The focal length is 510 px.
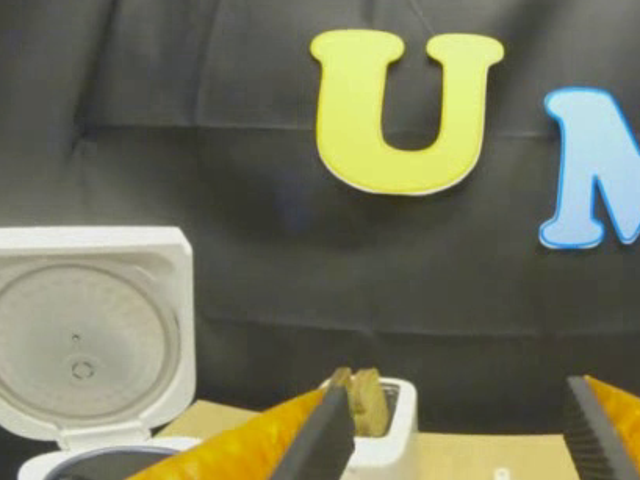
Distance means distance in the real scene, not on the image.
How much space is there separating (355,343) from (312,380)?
5.38 inches

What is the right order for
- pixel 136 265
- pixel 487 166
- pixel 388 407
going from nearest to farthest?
pixel 136 265, pixel 388 407, pixel 487 166

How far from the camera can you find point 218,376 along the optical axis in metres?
1.033

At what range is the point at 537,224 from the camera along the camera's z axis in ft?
2.730

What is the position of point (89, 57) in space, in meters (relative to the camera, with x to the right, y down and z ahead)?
(-0.539, -0.424, 0.967)

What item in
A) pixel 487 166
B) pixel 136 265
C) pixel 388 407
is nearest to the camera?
pixel 136 265

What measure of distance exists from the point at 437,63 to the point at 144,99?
2.011ft

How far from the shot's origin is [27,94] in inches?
33.18

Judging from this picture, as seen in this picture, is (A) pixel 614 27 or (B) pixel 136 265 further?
(A) pixel 614 27

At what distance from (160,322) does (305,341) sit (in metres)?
0.488

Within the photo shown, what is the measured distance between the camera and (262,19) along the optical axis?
0.921 metres

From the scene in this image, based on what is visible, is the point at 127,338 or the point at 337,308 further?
the point at 337,308

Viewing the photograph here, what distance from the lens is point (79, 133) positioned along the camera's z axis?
0.991m

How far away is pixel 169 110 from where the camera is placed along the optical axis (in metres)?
0.977

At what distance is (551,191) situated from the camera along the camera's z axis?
2.681ft

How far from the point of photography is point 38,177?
0.904 m

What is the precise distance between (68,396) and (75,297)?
0.140 metres

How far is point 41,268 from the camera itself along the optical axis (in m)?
0.415

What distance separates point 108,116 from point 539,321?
1.000m

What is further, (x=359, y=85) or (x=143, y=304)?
(x=359, y=85)

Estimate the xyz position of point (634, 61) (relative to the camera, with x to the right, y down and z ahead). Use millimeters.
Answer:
(572, -371, 734)

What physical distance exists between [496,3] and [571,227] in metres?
0.508

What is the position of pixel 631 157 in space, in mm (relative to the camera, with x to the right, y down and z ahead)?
(555, -160, 760)
